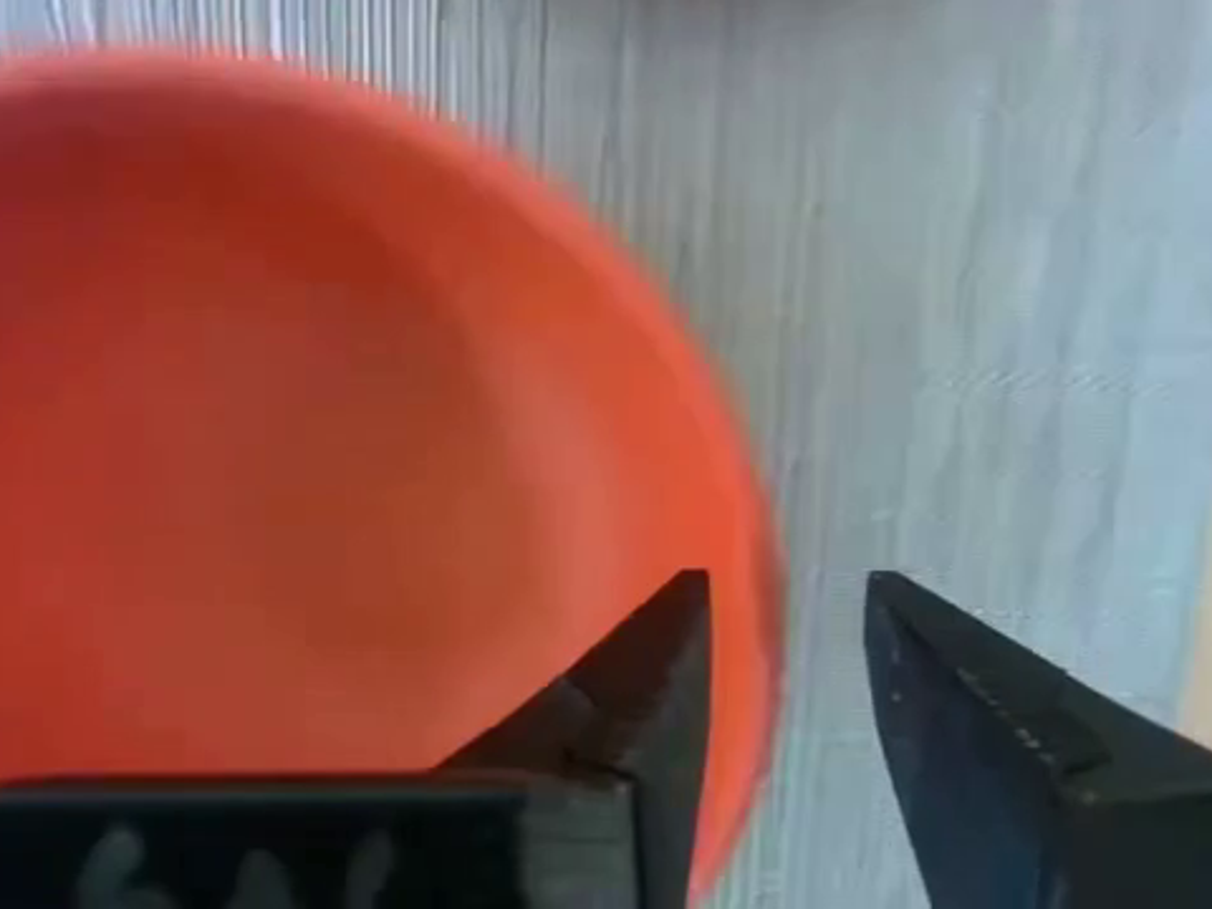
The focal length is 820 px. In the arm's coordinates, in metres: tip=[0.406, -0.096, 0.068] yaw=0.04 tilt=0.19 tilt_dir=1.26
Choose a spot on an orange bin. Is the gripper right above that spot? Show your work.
Orange bin: pixel (324, 455)
Spot straight below the gripper: (742, 496)
Error right in the image ≈ -0.085 m
Error up in the image ≈ 0.012 m
Image right, in the arm's axes = (cos(yaw), sin(yaw)) = (cos(0.04), sin(0.04)) = (0.999, 0.040)
Image up, in the arm's axes = (-sin(yaw), cos(yaw)) = (-0.040, 0.999)
Move = error right × image right + error up × image up = -0.085 × (0.999, 0.040) + 0.012 × (-0.040, 0.999) = (-0.085, 0.009) m
Target = tip + move = (0.406, -0.096) + (-0.085, 0.009) = (0.321, -0.087) m
Length of the move = √((-0.085)² + 0.009²) = 0.085 m
Lined up (within 0.02 m)? 0.085 ≥ 0.02, so no
